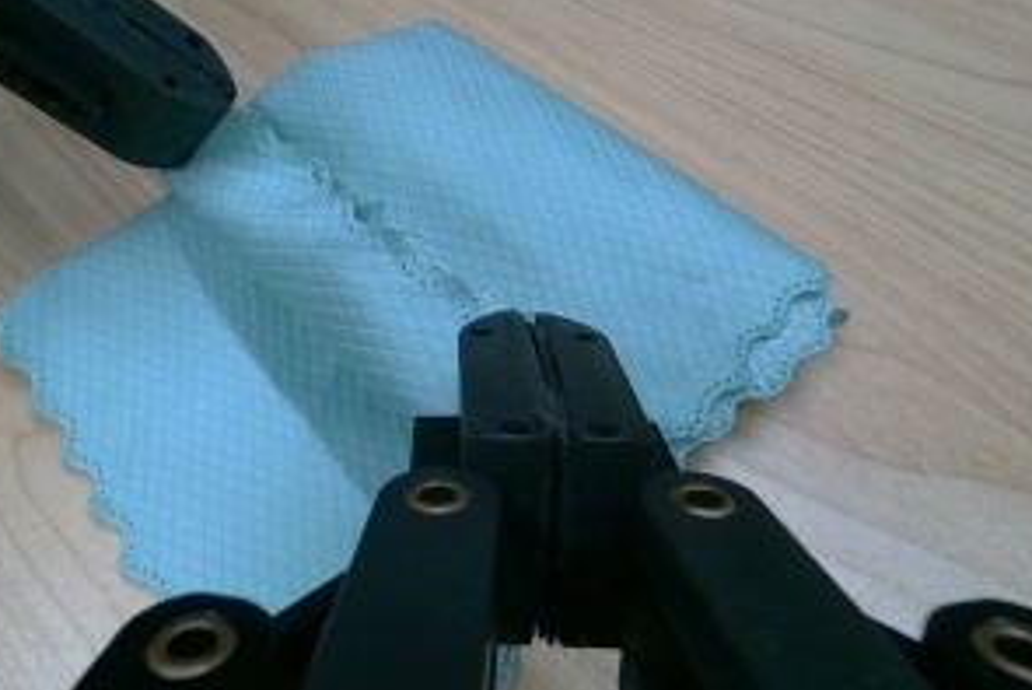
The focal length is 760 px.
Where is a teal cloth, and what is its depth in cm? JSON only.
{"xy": [411, 197], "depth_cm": 15.6}
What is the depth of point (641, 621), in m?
0.074
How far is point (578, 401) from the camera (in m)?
0.084
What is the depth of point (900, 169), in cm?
17.3
